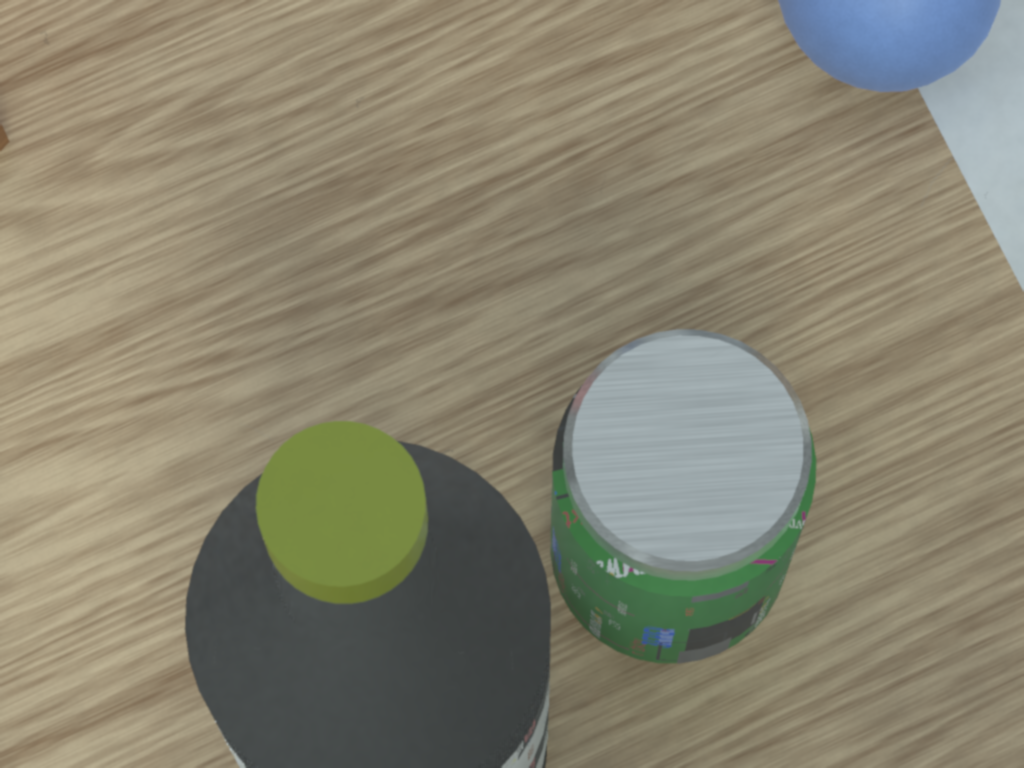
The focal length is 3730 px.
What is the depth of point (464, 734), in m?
0.76
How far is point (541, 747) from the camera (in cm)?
87.5
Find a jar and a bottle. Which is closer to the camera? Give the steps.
Jar: at (679, 495), depth ≈ 84.4 cm
Bottle: at (371, 612), depth ≈ 68.7 cm
Depths: 68.7 < 84.4
Answer: bottle
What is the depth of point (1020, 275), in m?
0.98
